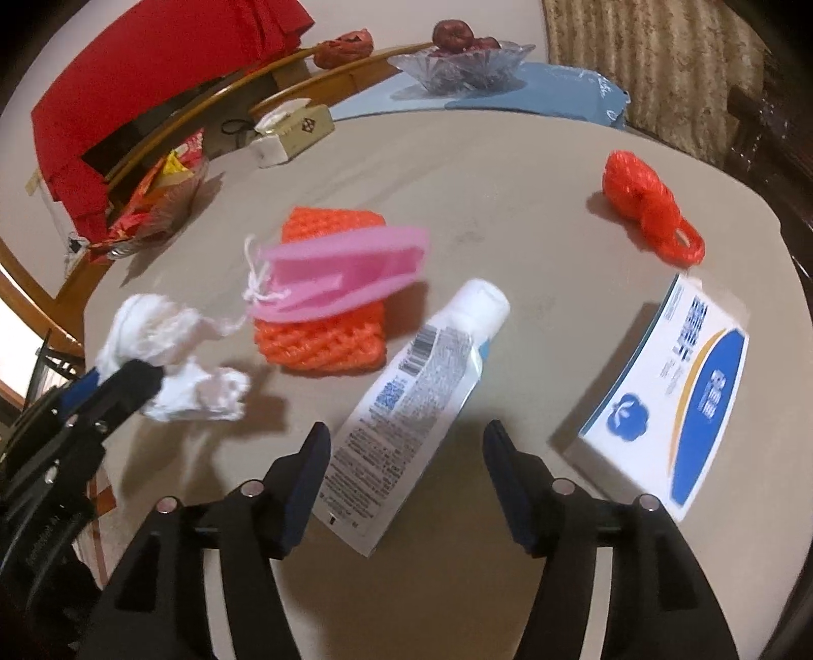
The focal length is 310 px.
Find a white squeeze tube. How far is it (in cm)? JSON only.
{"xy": [422, 391], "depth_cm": 14.1}
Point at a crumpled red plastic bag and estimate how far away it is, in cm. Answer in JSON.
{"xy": [646, 203], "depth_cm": 14.0}
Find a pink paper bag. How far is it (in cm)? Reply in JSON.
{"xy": [346, 279], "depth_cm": 13.1}
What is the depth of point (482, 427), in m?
0.13
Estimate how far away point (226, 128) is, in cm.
99.4
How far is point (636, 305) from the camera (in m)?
0.14
